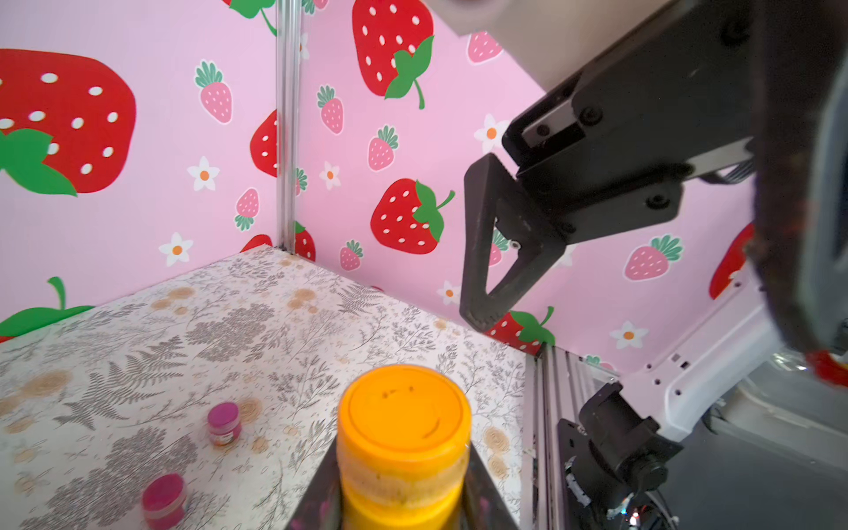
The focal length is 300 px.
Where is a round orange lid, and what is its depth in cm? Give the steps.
Pixel: (403, 408)
Opposite edges: (338, 422), (471, 422)
Size in the image = 471 - 338 = 133 px
Real size ~ 3.0 cm
Distance from the camera = focal length * real size / size in the image = 300 * 3.0 / 133 = 6.8 cm
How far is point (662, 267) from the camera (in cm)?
52.4
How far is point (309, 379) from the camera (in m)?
0.451
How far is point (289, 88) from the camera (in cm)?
65.2
